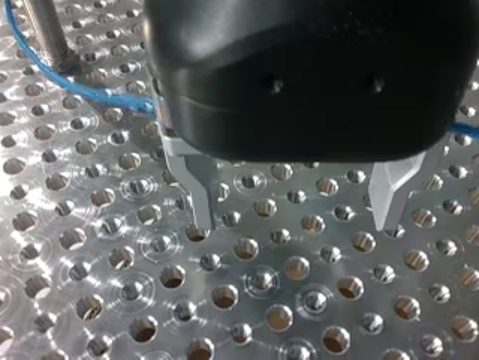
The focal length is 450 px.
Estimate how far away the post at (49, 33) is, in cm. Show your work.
Actual size ≈ 1.1 cm
Opposite edges: (39, 38), (62, 28)
Size in the image = sqrt((62 - 39)^2 + (38 - 28)^2) = 25 px
Distance from the camera = focal length * actual size / size in the image = 450 * 1.1 / 25 = 19.8 cm
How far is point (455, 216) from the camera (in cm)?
18.3
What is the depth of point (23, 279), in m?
0.16
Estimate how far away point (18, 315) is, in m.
0.15
